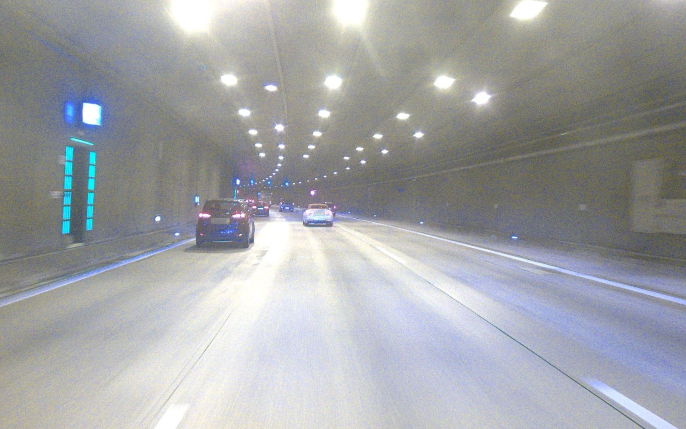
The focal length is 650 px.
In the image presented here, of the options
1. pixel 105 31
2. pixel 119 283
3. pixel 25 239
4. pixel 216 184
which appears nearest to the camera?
pixel 119 283

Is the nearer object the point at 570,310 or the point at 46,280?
the point at 570,310

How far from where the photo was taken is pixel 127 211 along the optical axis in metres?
22.1

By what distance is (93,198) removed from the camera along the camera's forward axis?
18.4 metres

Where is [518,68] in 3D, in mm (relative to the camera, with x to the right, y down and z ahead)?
(4585, -3633, 16975)

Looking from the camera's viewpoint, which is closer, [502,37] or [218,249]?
[502,37]

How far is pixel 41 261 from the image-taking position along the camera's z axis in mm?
14147

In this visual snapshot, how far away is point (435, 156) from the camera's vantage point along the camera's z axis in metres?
47.1

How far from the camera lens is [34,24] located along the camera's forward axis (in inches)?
534

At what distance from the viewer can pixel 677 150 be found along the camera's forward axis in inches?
700

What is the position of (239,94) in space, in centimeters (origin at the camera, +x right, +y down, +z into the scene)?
(-372, -413, 2324)

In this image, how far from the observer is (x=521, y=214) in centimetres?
2994

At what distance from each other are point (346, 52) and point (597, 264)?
8464 millimetres

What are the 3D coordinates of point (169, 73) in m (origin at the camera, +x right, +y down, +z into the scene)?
(-5.39, -4.17, 20.02)

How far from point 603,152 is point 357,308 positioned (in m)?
15.7

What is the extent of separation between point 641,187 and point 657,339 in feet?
44.0

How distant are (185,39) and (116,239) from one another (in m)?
8.79

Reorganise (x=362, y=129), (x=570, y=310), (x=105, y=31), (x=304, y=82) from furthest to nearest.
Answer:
(x=362, y=129), (x=304, y=82), (x=105, y=31), (x=570, y=310)

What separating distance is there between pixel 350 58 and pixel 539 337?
10818mm

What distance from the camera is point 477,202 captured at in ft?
122

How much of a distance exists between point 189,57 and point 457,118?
13.0 meters

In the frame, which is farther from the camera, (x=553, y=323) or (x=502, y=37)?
(x=502, y=37)

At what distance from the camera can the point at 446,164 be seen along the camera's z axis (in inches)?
1686
